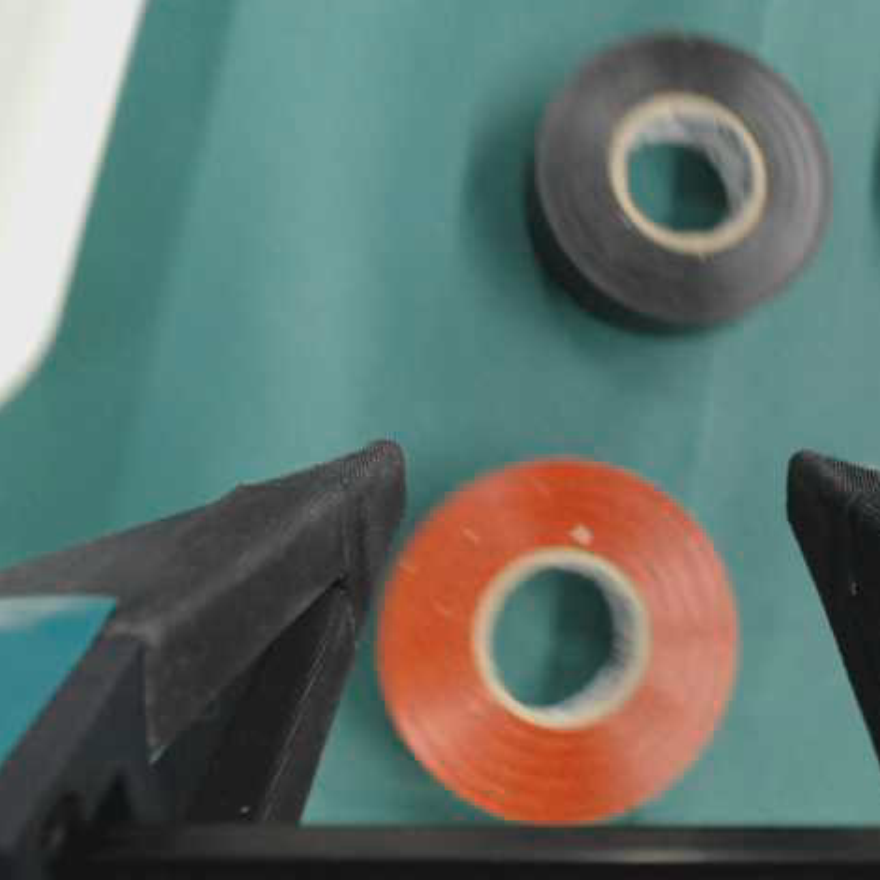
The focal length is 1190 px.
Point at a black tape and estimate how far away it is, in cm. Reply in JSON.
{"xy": [628, 277], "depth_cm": 25.9}
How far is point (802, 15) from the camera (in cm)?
30.0
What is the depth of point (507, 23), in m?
0.282
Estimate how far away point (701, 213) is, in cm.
28.5
